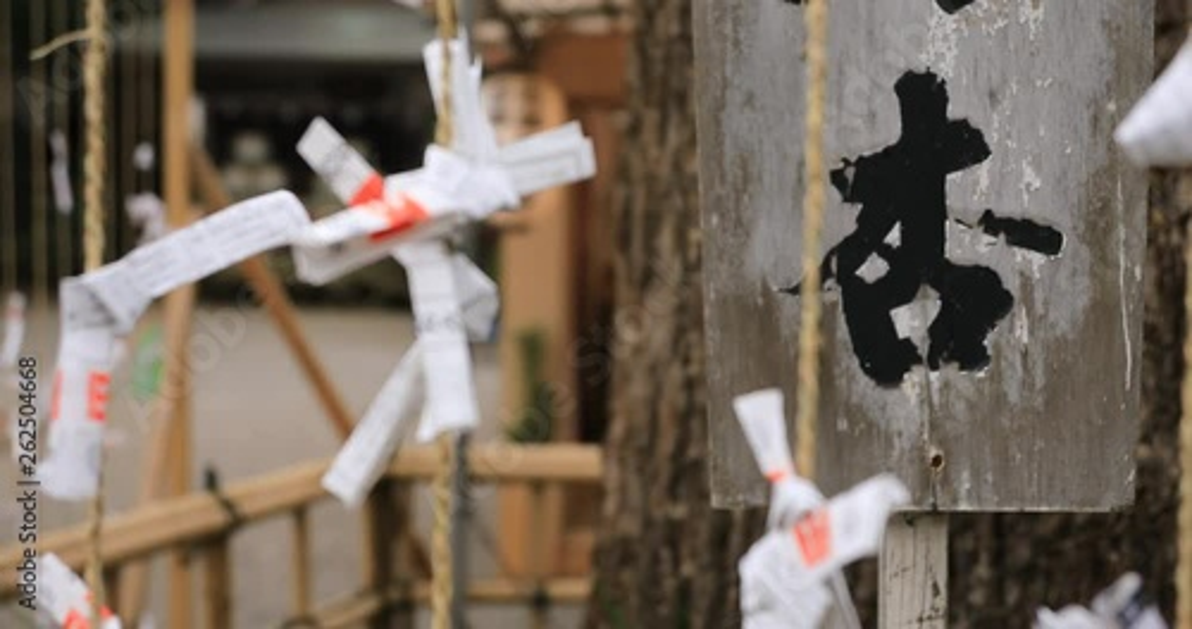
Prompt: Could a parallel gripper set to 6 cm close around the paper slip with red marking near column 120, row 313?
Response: yes

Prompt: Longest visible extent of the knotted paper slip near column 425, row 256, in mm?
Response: 161 mm

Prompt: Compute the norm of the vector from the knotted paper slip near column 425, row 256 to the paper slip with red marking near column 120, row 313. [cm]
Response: 11 cm

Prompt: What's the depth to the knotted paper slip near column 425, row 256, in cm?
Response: 78 cm

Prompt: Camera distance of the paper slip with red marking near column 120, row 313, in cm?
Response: 79 cm

